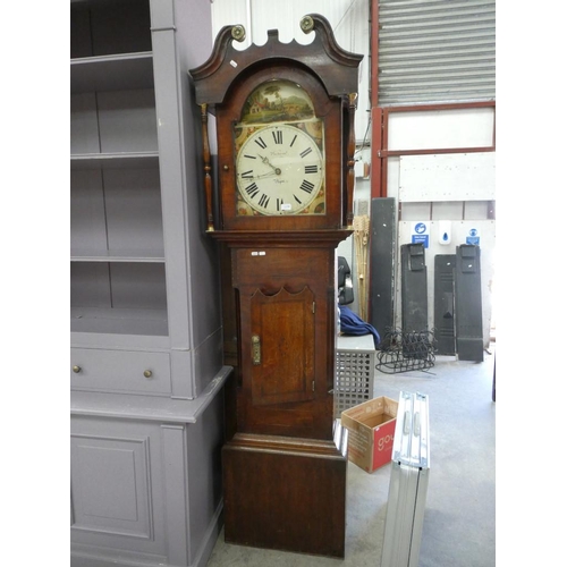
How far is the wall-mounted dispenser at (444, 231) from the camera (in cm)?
425.0
